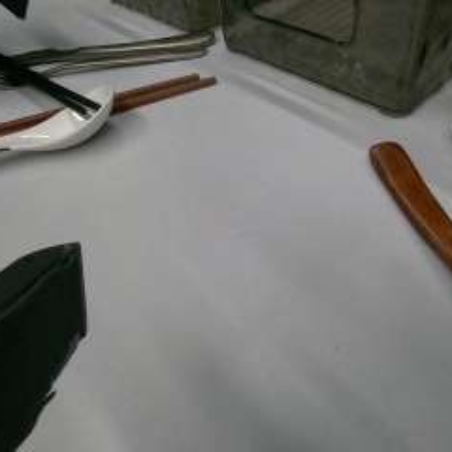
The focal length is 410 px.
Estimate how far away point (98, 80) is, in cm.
29.5
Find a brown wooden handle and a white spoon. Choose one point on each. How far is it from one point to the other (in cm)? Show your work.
Brown wooden handle: pixel (396, 170), depth: about 18.6 cm
White spoon: pixel (66, 129), depth: about 23.7 cm
Difference across the image: about 17.4 cm
Depth difference = 23.7 - 18.6 = 5.1 cm
Total distance = sqrt(difference across the image^2 + depth difference^2) = sqrt(17.4^2 + 5.1^2) = 18.1 cm
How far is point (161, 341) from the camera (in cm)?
15.5
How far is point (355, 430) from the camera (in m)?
0.126
